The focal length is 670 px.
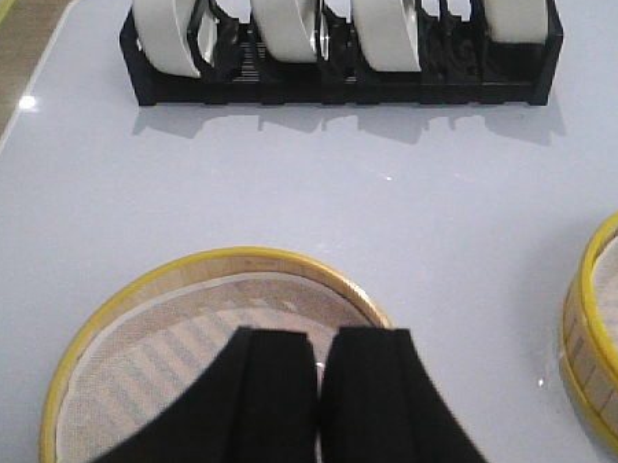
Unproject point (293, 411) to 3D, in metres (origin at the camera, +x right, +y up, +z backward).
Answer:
(-0.002, -0.024, -0.090)

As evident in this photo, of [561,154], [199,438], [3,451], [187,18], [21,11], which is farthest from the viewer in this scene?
[21,11]

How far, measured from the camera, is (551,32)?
590 millimetres

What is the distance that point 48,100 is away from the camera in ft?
2.272

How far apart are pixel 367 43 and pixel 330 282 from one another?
0.857 ft

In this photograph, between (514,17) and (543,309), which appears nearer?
(543,309)

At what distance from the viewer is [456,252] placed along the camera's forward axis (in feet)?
1.767

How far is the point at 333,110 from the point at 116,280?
0.869 feet

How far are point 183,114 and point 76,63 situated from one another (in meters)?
0.156

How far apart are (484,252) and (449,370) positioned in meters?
0.111

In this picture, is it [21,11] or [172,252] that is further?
[21,11]

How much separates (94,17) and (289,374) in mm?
780

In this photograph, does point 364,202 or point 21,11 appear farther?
point 21,11

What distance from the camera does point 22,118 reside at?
2.222ft

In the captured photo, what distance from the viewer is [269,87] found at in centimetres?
65.5

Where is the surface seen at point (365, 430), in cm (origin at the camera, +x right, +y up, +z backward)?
(0.7, -2.5, -8.5)

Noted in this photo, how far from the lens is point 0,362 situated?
502mm

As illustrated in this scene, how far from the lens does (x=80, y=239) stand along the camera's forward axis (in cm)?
57.2

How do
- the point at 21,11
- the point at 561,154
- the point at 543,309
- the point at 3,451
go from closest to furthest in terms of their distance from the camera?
the point at 3,451, the point at 543,309, the point at 561,154, the point at 21,11

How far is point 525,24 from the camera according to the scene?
0.595 m

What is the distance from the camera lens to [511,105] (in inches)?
25.45

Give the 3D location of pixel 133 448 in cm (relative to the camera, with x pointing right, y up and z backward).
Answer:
(-2.0, -2.4, -7.7)

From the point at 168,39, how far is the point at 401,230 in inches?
10.94
